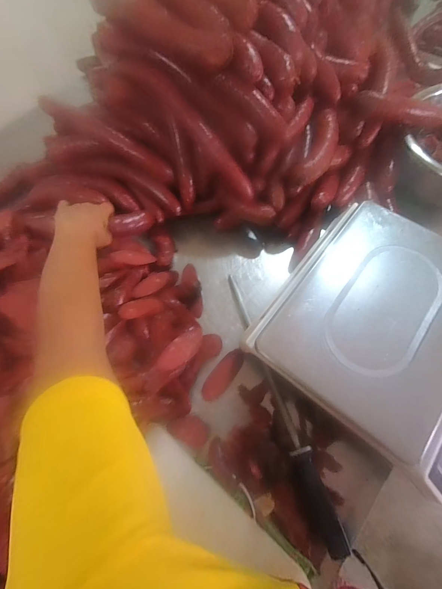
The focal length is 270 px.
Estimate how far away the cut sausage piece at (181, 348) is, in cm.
40.4
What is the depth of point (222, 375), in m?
0.44
